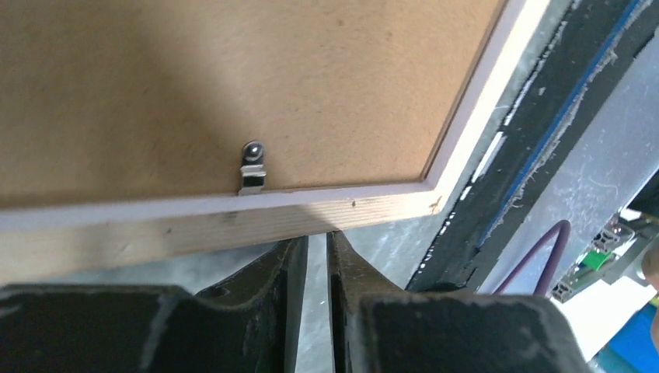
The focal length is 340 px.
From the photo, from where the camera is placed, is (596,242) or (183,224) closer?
(183,224)

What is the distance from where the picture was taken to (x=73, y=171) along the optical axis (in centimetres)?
8.6

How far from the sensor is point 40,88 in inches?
2.94

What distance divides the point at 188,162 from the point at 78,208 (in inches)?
1.23

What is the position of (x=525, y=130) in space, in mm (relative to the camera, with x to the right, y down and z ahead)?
(127, -37, 214)

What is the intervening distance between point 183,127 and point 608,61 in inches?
10.25

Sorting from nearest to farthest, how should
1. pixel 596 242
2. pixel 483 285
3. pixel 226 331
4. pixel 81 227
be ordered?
pixel 226 331, pixel 81 227, pixel 483 285, pixel 596 242

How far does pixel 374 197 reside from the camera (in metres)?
0.146

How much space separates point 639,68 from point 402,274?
24.1cm

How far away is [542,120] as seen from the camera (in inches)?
8.47

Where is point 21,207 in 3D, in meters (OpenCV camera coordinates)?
(-0.078, 0.005, 0.084)

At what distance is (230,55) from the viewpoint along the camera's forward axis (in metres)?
0.092

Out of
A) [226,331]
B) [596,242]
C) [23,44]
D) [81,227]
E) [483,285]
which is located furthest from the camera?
[596,242]

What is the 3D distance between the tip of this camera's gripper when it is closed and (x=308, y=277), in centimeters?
3.9

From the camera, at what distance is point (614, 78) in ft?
0.775

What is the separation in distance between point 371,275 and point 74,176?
0.082 meters

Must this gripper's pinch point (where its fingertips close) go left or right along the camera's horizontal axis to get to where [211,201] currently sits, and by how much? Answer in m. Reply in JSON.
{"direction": "left", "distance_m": 0.032}

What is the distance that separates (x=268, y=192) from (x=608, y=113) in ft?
0.977

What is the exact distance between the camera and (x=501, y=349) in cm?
3.0

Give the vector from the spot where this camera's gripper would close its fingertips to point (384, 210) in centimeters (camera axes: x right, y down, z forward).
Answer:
(3.2, -0.7, 0.6)

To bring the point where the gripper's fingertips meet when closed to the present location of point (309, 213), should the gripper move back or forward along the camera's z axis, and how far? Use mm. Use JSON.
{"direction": "back", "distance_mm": 19}

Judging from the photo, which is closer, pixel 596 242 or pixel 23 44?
pixel 23 44

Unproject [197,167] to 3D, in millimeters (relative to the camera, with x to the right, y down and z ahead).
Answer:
(-40, -7, 104)

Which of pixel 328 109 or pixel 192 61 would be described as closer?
pixel 192 61

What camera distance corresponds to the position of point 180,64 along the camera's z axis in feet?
0.284

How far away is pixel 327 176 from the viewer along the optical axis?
0.134 metres

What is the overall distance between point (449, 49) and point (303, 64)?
65mm
